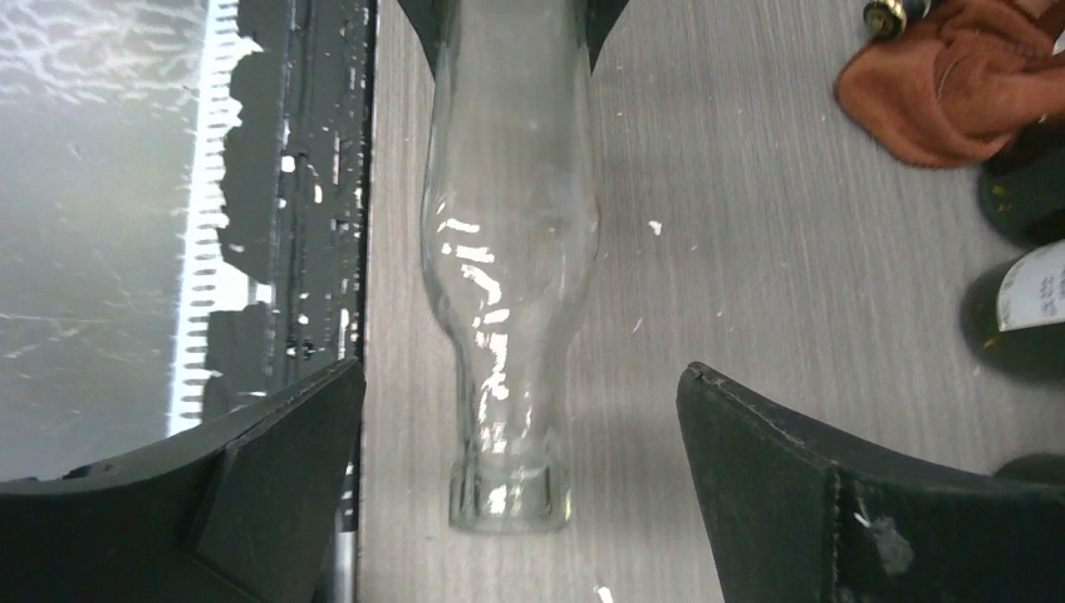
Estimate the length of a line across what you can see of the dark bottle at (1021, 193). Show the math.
True size ≈ 6.3 cm
Endpoints: (1021, 136), (1021, 245)
Size in the image = 245 − 136 = 109 px
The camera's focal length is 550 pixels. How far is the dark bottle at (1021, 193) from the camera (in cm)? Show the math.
Distance from the camera = focal length × true size ÷ size in the image = 550 × 6.3 ÷ 109 = 31.8 cm
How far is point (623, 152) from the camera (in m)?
0.363
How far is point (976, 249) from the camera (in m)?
0.328
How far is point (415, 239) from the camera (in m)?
0.367
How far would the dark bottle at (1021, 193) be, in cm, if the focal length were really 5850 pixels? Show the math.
Distance from the camera = focal length × true size ÷ size in the image = 5850 × 6.3 ÷ 109 = 338.1 cm
